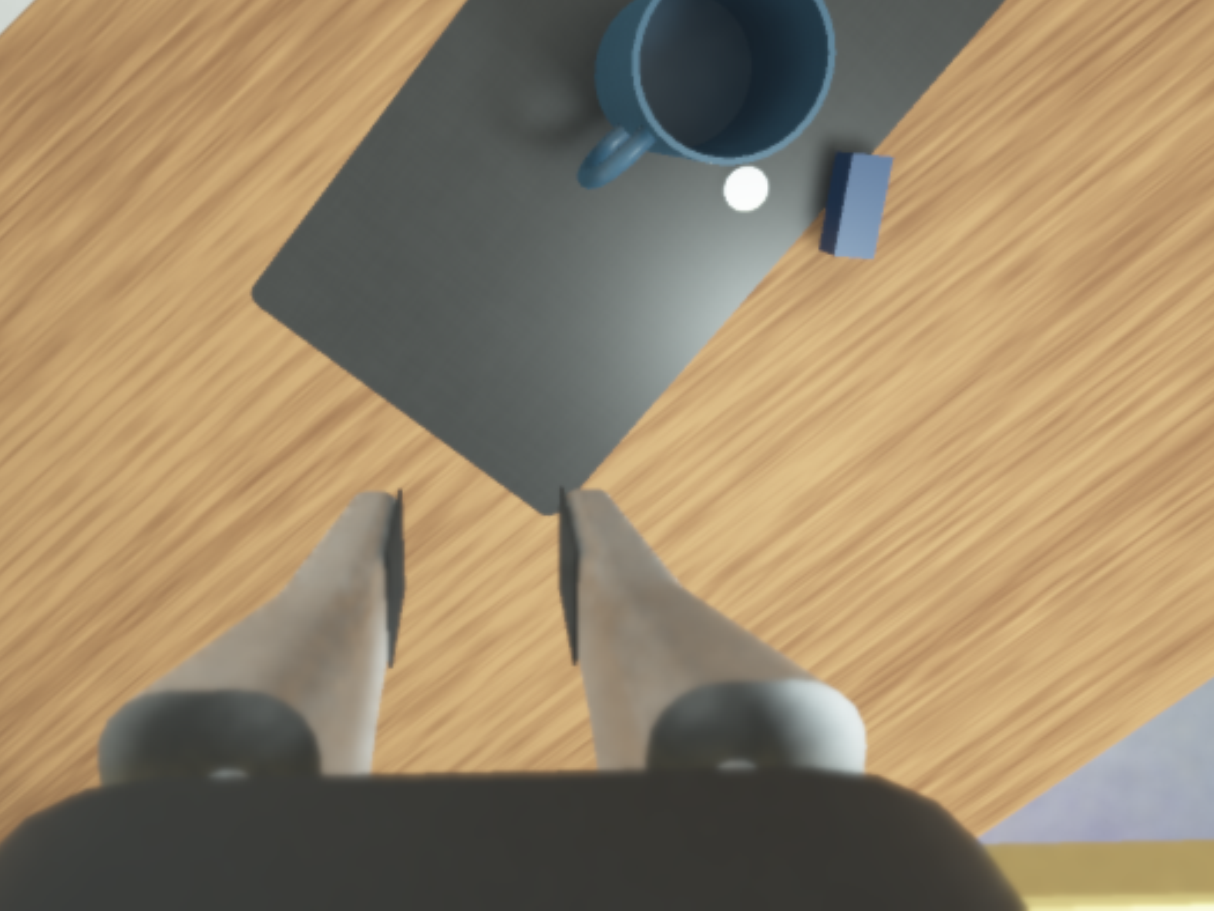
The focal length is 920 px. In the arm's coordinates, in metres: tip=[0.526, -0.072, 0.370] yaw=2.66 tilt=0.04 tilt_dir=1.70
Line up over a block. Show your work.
Block: pixel (854, 204)
Spot straight below the gripper: (463, 225)
Offset right in the picture: about 0.212 m
Offset up in the picture: about 0.011 m
Picture right, in the arm's axes = (cos(yaw), sin(yaw)) = (cos(2.66), sin(2.66)) = (-0.886, 0.463)
Picture up, in the arm's axes = (-sin(yaw), cos(yaw)) = (-0.463, -0.886)
Move = offset right * picture right + offset up * picture up = 0.212 * (-0.886, 0.463) + 0.011 * (-0.463, -0.886) = (-0.193, 0.088) m
New position = tip + move = (0.526, -0.072) + (-0.193, 0.088) = (0.333, 0.016) m
Distance to move = sqrt((-0.193)^2 + 0.088^2) = 0.212 m
Lined up to begin with (within 0.02 m)? 0.212 >= 0.02, so no
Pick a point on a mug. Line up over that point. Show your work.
Mug: pixel (713, 65)
Spot straight below the gripper: (463, 225)
Offset right in the picture: about 0.136 m
Offset up in the picture: about 0.085 m
Picture right, in the arm's axes = (cos(yaw), sin(yaw)) = (cos(2.66), sin(2.66)) = (-0.886, 0.463)
Picture up, in the arm's axes = (-sin(yaw), cos(yaw)) = (-0.463, -0.886)
Move = offset right * picture right + offset up * picture up = 0.136 * (-0.886, 0.463) + 0.085 * (-0.463, -0.886) = (-0.160, -0.012) m
New position = tip + move = (0.526, -0.072) + (-0.160, -0.012) = (0.366, -0.084) m
Distance to move = sqrt((-0.160)^2 + (-0.012)^2) = 0.160 m
Lined up to begin with (within 0.02 m)? 0.160 >= 0.02, so no
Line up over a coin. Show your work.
Coin: pixel (745, 188)
Spot straight below the gripper: (463, 225)
Offset right in the picture: about 0.158 m
Offset up in the picture: about 0.018 m
Picture right, in the arm's axes = (cos(yaw), sin(yaw)) = (cos(2.66), sin(2.66)) = (-0.886, 0.463)
Picture up, in the arm's axes = (-sin(yaw), cos(yaw)) = (-0.463, -0.886)
Move = offset right * picture right + offset up * picture up = 0.158 * (-0.886, 0.463) + 0.018 * (-0.463, -0.886) = (-0.148, 0.057) m
New position = tip + move = (0.526, -0.072) + (-0.148, 0.057) = (0.378, -0.015) m
Distance to move = sqrt((-0.148)^2 + 0.057^2) = 0.159 m
Lined up to begin with (within 0.02 m)? 0.159 >= 0.02, so no
